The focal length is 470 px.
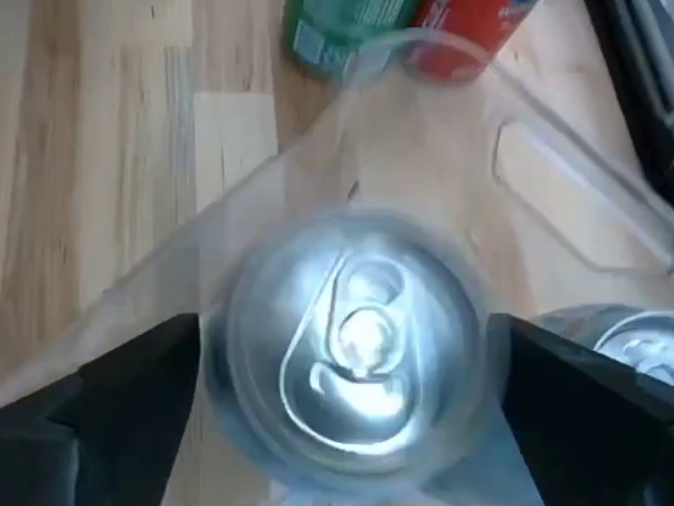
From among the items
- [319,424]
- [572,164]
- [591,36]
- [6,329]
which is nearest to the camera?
[319,424]

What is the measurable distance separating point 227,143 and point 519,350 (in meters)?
0.194

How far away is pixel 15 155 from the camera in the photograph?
0.704 ft

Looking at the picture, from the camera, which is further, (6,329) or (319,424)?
(6,329)

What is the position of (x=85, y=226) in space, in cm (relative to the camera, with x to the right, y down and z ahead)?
(-12.1, -1.3, 21.3)

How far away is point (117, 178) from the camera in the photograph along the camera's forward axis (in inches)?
8.81

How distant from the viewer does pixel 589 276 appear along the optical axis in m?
0.273

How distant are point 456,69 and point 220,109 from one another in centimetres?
13.8

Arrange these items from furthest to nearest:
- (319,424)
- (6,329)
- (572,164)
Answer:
(572,164) → (6,329) → (319,424)

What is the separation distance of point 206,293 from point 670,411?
0.606 ft

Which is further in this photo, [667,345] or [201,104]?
[201,104]

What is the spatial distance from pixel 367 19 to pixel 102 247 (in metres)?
0.168

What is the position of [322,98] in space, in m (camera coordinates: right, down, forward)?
(-0.009, -0.089, 0.268)

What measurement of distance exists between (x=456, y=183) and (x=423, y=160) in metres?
0.023

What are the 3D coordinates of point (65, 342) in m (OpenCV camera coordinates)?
(-0.120, 0.040, 0.195)

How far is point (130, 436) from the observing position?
2.70 inches

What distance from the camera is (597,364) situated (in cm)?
8.2

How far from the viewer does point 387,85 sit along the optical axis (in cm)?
28.2

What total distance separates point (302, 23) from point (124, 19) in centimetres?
10.5

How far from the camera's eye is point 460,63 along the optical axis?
0.883ft

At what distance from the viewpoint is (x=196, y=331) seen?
0.098 meters

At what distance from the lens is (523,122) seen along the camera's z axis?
0.298 metres
